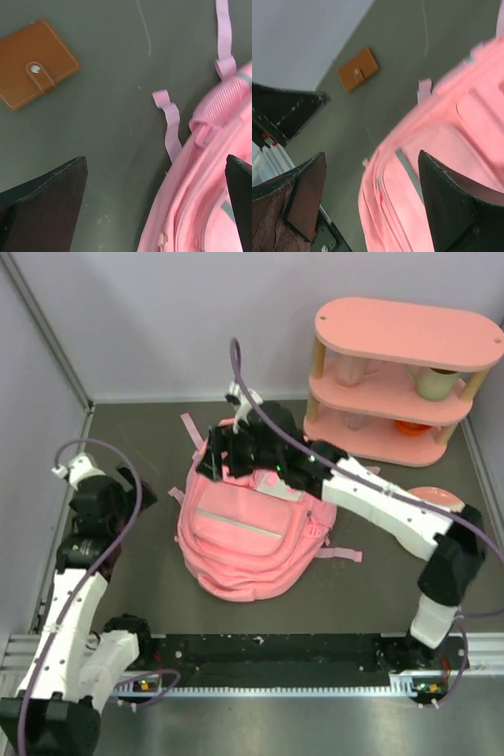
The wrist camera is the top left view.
To get my fingers lined up with the wallet near column 22, row 63, which way and how far do I move sideways? Report lengths in millimetres. No need to be exact.

163 left

what is distance of the wallet near column 22, row 63 to the camera
Report lengths in millimetres. No need to be exact. Number only.

290

